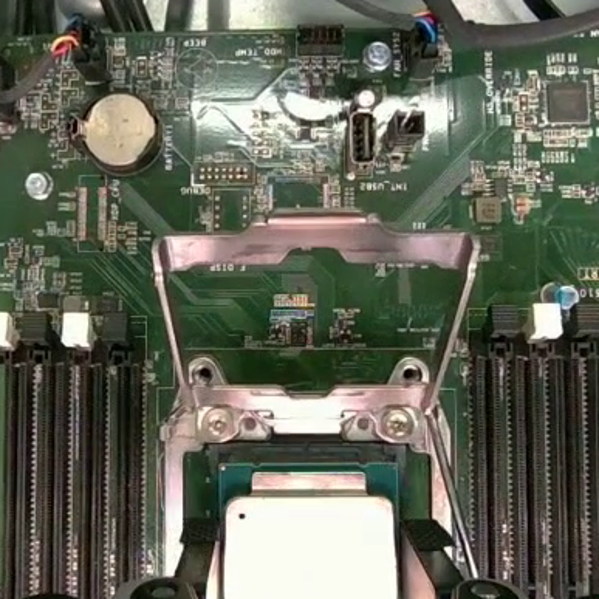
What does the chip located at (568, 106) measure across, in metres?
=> 0.011 metres
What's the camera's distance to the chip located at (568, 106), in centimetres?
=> 16.7 centimetres
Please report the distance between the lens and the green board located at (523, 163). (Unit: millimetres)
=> 167 millimetres
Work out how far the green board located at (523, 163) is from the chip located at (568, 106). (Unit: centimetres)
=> 2.0 centimetres
